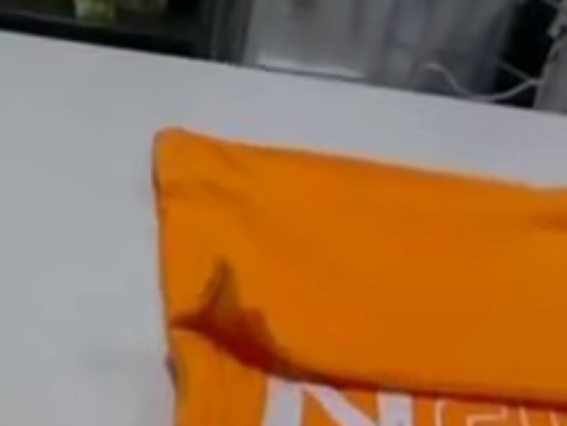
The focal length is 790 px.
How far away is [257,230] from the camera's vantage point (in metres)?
0.399

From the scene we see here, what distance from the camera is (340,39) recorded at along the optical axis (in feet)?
5.682

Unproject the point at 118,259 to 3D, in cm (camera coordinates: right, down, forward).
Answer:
(-7.6, 2.2, 35.7)

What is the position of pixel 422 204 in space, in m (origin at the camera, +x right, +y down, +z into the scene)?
(0.080, -0.004, 0.469)

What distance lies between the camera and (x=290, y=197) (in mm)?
442

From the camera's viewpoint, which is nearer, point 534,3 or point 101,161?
point 101,161

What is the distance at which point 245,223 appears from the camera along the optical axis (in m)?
0.400

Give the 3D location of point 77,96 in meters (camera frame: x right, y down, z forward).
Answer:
(-0.133, -0.074, 0.506)

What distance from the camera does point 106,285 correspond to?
1.111 ft

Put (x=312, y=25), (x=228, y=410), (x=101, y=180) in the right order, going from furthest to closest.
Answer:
(x=312, y=25), (x=101, y=180), (x=228, y=410)

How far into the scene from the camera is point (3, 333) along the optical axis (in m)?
0.297

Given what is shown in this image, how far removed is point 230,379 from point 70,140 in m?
0.211

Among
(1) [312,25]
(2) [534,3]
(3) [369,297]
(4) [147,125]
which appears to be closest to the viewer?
(3) [369,297]

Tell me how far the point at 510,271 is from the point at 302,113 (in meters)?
0.204

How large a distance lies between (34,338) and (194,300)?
71mm

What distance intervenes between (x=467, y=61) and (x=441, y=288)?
6.259ft

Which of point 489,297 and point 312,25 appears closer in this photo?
point 489,297

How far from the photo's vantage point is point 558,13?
195.1 cm

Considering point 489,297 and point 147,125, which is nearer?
point 489,297

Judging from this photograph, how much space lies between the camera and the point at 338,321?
34.5 centimetres

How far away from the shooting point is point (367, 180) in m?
0.480

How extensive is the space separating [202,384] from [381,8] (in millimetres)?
1525

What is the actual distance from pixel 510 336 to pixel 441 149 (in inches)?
8.61
